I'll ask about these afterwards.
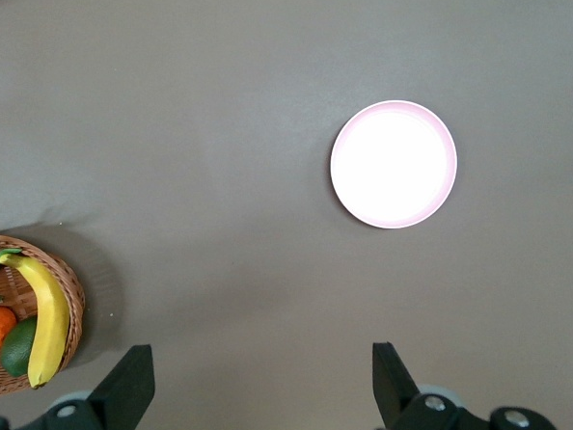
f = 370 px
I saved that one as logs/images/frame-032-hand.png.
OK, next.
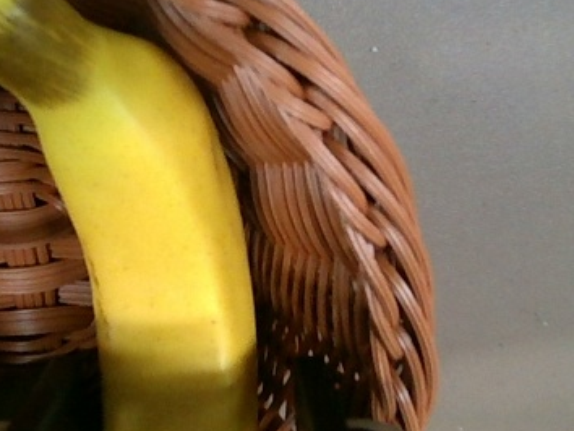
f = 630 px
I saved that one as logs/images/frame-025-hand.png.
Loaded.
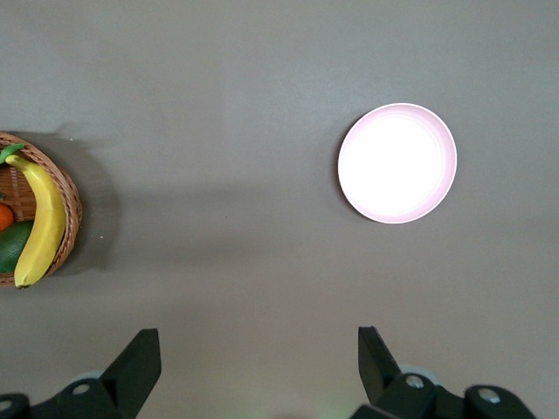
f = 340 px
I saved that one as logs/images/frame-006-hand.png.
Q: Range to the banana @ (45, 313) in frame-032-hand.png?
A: Approximately 54.7 centimetres.
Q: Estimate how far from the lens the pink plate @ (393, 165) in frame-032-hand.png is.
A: About 59.4 centimetres from the camera.
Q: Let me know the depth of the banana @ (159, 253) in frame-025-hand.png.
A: The depth is 12.8 centimetres.
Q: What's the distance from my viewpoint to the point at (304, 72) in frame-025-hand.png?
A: I'd say 10.8 centimetres.
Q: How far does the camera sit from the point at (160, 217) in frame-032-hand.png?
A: Somewhere near 60.3 centimetres.
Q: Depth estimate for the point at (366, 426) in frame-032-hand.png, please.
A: I'd estimate 65.3 centimetres.
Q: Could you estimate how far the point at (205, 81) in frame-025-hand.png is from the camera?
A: Roughly 12.6 centimetres from the viewpoint.
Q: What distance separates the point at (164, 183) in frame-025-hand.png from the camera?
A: I'd estimate 12.1 centimetres.
